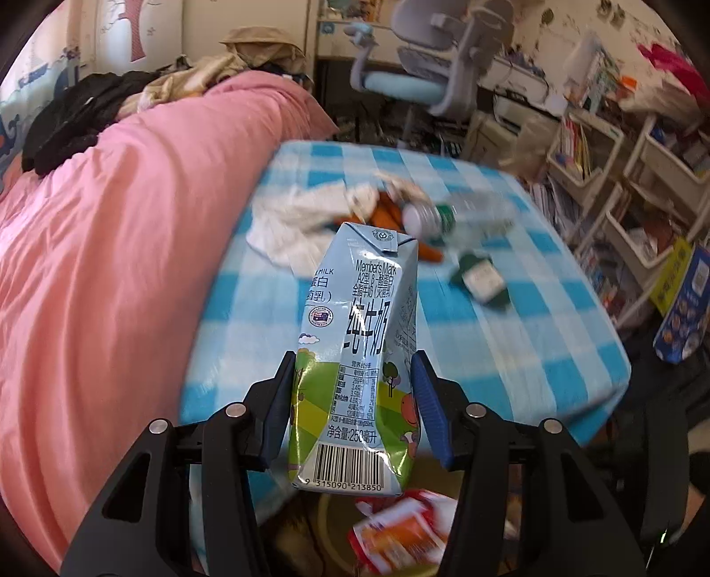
Does the milk carton measure less than 70 mm from side to side? Return JSON. Answer: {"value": true}
